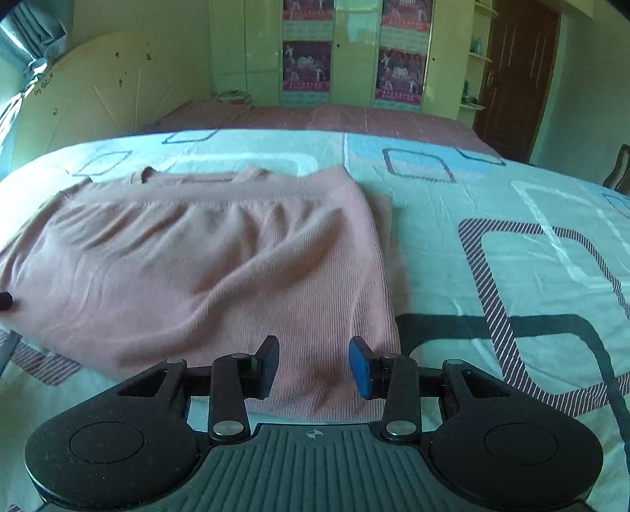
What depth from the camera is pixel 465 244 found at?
0.928ft

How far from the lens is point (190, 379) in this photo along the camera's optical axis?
8.3cm

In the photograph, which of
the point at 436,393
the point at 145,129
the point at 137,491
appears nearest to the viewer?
the point at 137,491

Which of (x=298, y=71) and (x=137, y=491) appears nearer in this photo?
(x=137, y=491)

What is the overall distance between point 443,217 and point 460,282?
0.10m

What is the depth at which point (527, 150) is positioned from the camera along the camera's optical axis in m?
2.43

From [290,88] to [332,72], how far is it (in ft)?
1.18

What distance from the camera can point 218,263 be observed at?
237 millimetres

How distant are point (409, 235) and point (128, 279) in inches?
10.65

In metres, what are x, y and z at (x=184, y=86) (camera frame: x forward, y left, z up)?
(1.581, 0.901, 1.279)

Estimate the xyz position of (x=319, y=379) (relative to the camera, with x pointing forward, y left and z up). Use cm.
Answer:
(16.8, -0.2, -6.4)

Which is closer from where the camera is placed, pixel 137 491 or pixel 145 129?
pixel 137 491

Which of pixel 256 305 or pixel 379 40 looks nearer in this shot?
pixel 256 305

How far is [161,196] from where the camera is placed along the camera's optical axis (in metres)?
0.31

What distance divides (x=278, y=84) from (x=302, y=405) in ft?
8.03

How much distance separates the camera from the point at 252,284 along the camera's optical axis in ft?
0.71

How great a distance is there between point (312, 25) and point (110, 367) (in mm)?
2421

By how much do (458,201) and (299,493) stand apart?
15.03 inches

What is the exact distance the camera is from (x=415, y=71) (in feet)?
5.93

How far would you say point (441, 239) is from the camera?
0.29 m

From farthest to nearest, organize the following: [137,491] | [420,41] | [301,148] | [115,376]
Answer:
[420,41] > [301,148] > [115,376] > [137,491]

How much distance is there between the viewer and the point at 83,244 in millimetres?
247

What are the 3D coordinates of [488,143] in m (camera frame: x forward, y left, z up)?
(2.463, -1.785, 1.339)
